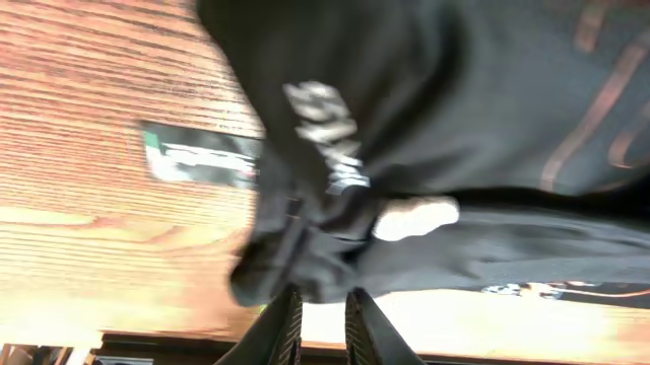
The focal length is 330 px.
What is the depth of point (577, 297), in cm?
23.0
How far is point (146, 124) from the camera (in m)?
0.122
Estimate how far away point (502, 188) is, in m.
0.142
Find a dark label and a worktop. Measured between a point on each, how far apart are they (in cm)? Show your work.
Dark label: pixel (198, 155), depth ~ 13.4 cm
Worktop: pixel (92, 92), depth ~ 11.2 cm
Offset in the image plane ~ 3.5 cm
Depth offset = 13.4 - 11.2 = 2.2 cm
Distance = sqrt(offset in the image plane**2 + depth offset**2) = sqrt(3.5**2 + 2.2**2) = 4.1 cm
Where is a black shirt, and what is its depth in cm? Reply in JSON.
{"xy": [457, 81], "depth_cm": 10.4}
